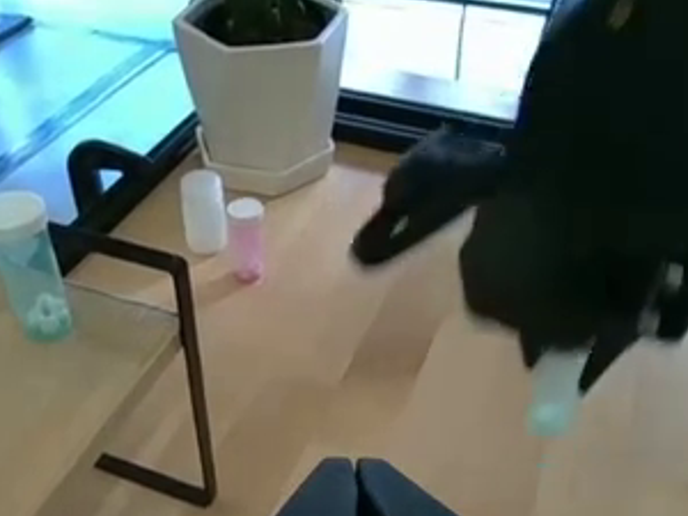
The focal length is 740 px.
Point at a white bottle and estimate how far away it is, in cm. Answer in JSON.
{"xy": [205, 223], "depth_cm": 59.8}
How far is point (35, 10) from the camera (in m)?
3.236
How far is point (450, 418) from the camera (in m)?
0.490
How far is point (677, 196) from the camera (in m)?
0.195
